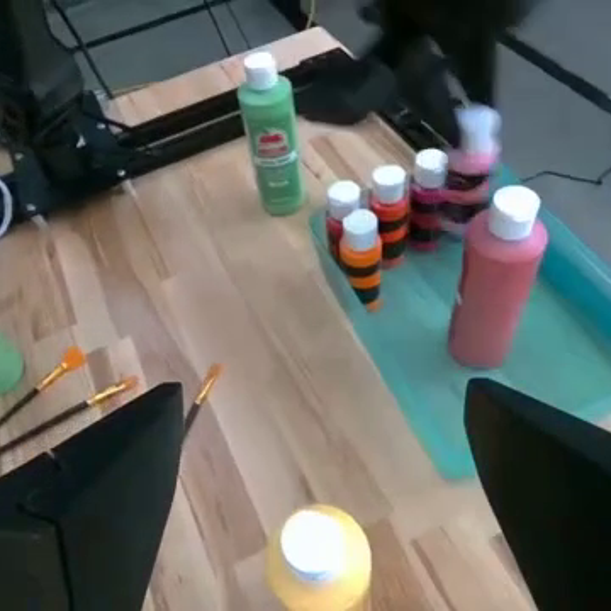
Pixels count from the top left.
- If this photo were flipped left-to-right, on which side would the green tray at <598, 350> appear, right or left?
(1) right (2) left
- (2) left
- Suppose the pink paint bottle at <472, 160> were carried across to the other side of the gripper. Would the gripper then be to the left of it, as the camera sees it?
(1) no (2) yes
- (1) no
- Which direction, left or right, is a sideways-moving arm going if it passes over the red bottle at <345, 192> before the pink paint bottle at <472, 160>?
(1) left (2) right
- (2) right
